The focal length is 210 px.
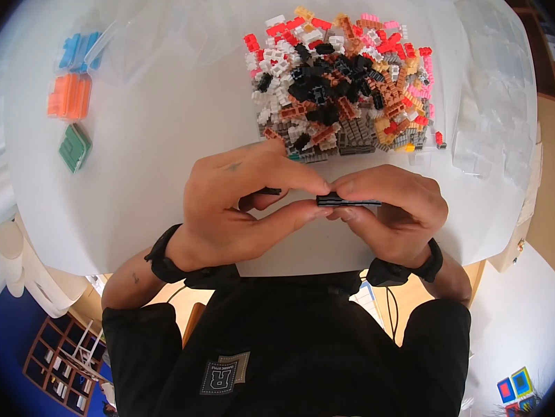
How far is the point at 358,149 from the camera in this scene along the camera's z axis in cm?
18.2

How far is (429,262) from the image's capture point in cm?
18.0

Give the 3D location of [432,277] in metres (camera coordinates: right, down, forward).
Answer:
(0.171, 0.077, 0.181)

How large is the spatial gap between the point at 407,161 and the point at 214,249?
21.1 cm

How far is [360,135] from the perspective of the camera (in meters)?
0.172

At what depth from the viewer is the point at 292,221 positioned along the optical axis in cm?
13.4

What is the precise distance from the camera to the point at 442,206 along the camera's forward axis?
0.377 feet

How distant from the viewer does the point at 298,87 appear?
0.132 meters

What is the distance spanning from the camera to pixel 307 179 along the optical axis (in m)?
0.112

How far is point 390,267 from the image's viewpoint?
0.210 metres

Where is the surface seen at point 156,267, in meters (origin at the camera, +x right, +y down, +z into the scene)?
(-0.113, 0.055, 0.170)

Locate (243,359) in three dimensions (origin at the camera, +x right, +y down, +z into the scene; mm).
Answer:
(-41, 178, 203)

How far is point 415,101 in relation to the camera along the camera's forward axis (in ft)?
0.482
